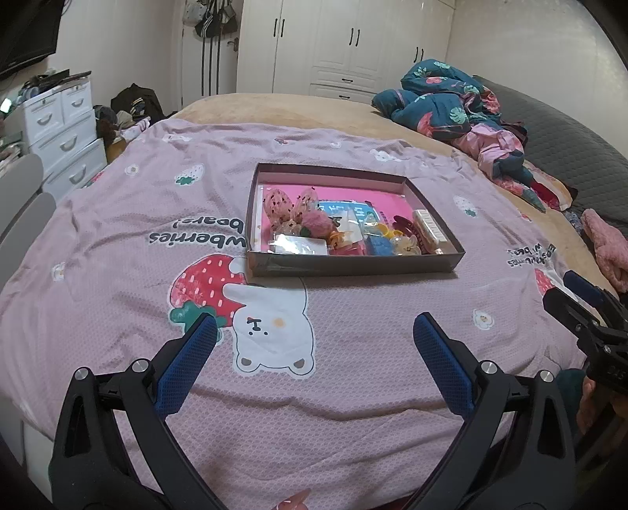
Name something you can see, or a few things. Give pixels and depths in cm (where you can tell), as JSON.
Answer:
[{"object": "shallow brown box", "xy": [353, 266], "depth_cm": 27.8}, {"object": "pink strawberry-and-bear sheet", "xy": [118, 243], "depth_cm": 25.8}, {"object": "small clear packet", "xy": [302, 247]}]

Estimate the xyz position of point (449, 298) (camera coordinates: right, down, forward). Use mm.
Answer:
(180, 64, 281)

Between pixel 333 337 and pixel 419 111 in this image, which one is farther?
pixel 419 111

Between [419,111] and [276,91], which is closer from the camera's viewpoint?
[419,111]

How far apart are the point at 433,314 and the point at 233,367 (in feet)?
0.746

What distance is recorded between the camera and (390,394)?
0.183 meters

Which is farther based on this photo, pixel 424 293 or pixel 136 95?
pixel 136 95

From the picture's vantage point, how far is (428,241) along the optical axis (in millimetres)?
333

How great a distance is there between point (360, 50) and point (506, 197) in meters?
2.322

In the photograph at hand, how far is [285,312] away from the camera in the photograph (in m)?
0.238

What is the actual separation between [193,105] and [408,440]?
1.423 m

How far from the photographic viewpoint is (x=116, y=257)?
0.242 m

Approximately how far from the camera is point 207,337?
98 mm

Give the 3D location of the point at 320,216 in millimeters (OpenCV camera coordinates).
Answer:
(8, -41, 295)

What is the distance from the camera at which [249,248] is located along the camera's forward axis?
0.251 metres

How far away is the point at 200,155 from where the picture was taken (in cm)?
45.9

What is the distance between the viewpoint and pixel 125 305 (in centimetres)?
19.9

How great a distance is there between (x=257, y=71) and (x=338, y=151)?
7.355ft
